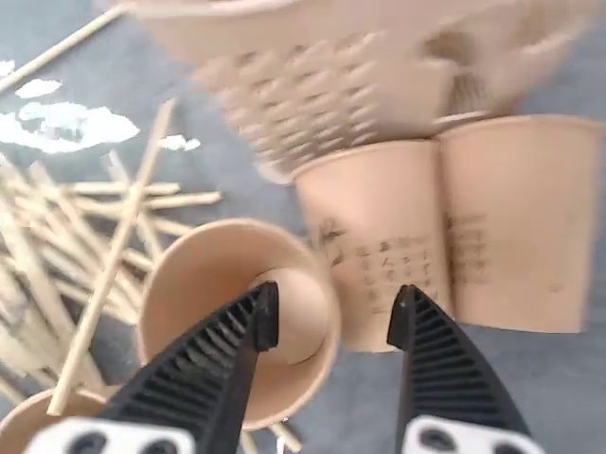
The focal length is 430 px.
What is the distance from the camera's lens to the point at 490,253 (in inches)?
6.83

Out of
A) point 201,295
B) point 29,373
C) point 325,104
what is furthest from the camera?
point 29,373

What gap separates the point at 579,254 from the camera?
16.5cm

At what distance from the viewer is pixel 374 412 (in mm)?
226

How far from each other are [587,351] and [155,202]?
24.8cm

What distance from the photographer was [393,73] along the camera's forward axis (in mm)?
140

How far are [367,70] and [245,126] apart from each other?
54 mm

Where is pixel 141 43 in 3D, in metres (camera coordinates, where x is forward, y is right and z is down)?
(0.289, -0.104, -0.120)

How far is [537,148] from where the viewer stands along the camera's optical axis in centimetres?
16.2

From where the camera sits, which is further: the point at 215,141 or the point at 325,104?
the point at 215,141

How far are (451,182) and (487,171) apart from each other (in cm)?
1.8

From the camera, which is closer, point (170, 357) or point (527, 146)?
point (170, 357)

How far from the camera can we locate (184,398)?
0.086 meters

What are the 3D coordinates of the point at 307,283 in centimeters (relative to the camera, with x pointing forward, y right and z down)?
(22.6, 0.5, 3.2)

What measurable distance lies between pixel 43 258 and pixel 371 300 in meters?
0.210

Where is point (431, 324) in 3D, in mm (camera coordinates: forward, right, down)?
(111, 35, 27)

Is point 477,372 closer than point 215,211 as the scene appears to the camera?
Yes

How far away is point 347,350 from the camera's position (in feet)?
0.766

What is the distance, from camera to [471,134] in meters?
0.176

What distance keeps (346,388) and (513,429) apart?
0.527 ft

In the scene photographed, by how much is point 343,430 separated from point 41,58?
312mm

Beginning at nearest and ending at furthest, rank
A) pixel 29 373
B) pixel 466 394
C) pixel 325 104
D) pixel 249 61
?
pixel 466 394 → pixel 249 61 → pixel 325 104 → pixel 29 373

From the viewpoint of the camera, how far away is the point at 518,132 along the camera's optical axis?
16.3 cm
